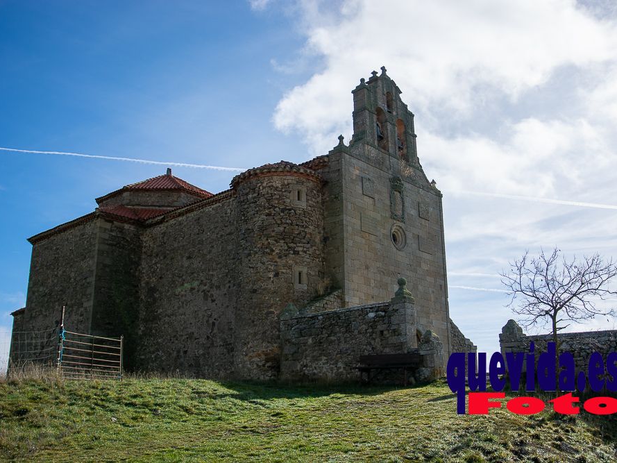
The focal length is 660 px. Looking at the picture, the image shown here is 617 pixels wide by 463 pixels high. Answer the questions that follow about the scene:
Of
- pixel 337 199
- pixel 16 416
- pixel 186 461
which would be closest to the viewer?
pixel 186 461

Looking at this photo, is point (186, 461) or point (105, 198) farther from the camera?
point (105, 198)

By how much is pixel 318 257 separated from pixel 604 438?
12.0 meters

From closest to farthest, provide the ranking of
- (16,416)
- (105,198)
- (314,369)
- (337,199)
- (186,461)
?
(186,461) → (16,416) → (314,369) → (337,199) → (105,198)

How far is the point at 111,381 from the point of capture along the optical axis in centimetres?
1594

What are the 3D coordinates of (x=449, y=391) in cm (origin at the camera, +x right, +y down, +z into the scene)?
(320, 362, 1494)

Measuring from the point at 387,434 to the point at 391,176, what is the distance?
49.9 feet

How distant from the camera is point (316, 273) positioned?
22.2m

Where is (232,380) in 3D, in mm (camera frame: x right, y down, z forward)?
(-2261, 4421, 19639)

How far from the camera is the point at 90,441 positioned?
460 inches

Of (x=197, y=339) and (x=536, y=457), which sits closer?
(x=536, y=457)

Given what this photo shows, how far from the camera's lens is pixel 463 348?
26266 mm

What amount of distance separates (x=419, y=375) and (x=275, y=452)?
23.7 ft

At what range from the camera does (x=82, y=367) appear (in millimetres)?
23730

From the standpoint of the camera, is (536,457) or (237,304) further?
(237,304)

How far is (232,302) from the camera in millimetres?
23115

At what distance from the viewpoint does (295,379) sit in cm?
1946

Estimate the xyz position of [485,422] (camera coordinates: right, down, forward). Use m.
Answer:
(3.09, 3.33, 11.50)

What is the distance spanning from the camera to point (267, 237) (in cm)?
2197

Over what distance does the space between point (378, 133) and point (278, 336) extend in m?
9.59

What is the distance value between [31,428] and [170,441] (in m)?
2.66

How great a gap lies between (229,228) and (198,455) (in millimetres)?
14074

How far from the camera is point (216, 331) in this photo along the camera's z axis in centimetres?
2347
